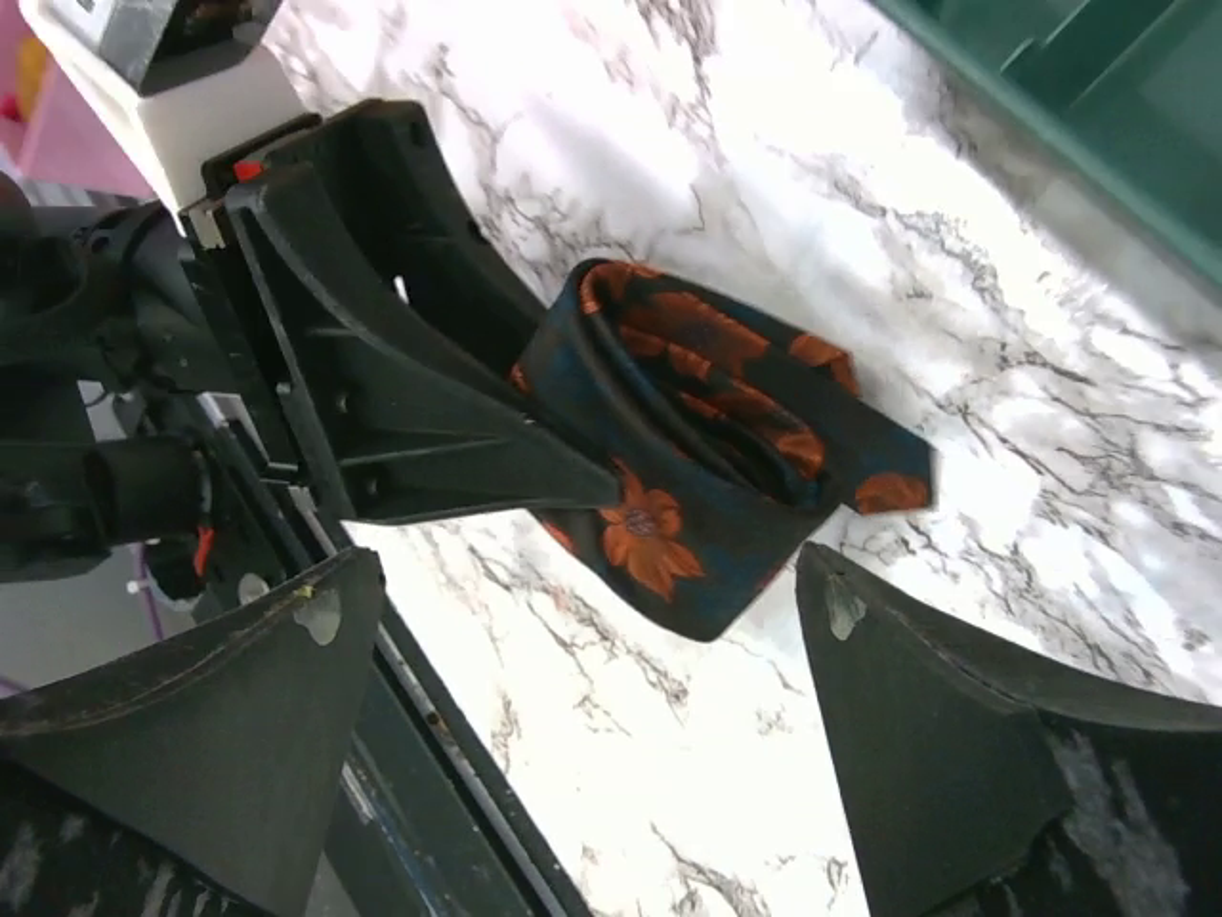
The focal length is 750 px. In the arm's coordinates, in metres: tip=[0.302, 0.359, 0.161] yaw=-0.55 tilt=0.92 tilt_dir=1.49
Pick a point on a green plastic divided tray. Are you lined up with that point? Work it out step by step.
Green plastic divided tray: pixel (1114, 81)
Going straight down, the gripper lands at: (703, 520)
Error right in the image ~ 0.091 m
Error up in the image ~ 0.123 m
Image right, in the arm's axes = (cos(yaw), sin(yaw)) = (cos(-0.55), sin(-0.55)) = (0.853, -0.523)
Image up, in the arm's axes = (-sin(yaw), cos(yaw)) = (0.523, 0.853)
Move = error right * image right + error up * image up = 0.091 * (0.853, -0.523) + 0.123 * (0.523, 0.853) = (0.142, 0.057) m
Goal = tip + move = (0.302, 0.359) + (0.142, 0.057) = (0.444, 0.416) m
Distance to move = sqrt(0.142**2 + 0.057**2) = 0.153 m
Lined up (within 0.02 m)? 0.153 >= 0.02, so no
